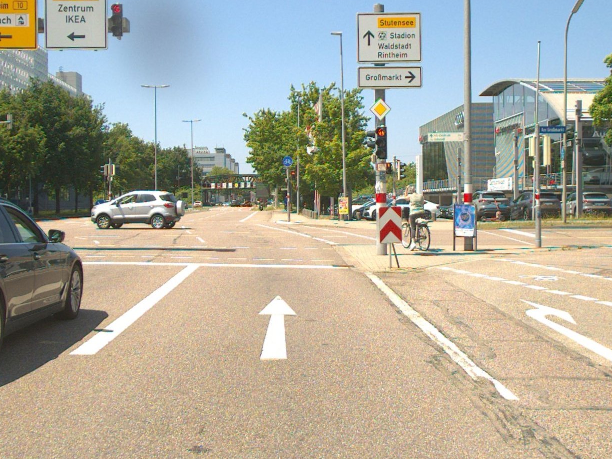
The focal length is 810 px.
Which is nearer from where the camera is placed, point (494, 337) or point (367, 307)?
point (494, 337)

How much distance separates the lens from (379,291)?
13.4 meters

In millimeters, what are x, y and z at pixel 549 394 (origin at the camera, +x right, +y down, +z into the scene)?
(2012, 1295, 6705)

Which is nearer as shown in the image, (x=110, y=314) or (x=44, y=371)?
(x=44, y=371)

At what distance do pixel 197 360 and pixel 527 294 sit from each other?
7282 mm

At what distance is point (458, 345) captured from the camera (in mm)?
8757

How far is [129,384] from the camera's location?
262 inches

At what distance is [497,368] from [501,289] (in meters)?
6.39

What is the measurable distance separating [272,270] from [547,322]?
7555 millimetres

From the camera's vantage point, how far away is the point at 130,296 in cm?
1235

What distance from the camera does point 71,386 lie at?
21.3 ft

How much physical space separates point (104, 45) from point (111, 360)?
15111 mm

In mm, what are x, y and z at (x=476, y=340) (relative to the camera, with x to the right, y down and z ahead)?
(1924, 1185, 9112)

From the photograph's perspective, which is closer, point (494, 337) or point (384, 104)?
point (494, 337)

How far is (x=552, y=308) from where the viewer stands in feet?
38.4

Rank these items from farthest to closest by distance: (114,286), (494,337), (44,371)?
(114,286) → (494,337) → (44,371)

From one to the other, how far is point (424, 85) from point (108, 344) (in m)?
16.8

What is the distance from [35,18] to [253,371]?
16594mm

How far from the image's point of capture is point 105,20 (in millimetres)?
21061

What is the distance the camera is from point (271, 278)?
15076 mm

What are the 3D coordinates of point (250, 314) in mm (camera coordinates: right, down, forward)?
(-739, 1077, 10747)

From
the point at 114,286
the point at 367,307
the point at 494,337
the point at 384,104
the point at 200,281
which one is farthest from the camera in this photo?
the point at 384,104

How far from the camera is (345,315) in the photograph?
10.7 metres
